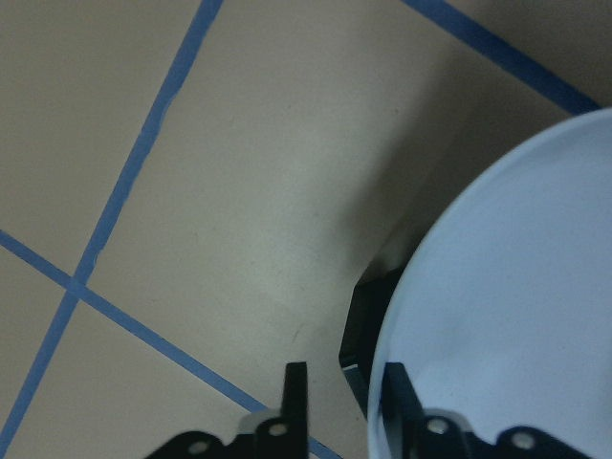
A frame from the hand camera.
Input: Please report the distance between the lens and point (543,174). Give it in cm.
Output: 17.9
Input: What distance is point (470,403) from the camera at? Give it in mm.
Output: 199
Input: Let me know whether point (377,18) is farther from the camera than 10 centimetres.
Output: Yes.
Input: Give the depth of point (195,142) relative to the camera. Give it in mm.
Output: 236
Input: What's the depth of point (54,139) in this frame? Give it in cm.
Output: 25.1
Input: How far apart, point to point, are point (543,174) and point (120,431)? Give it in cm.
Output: 29.5
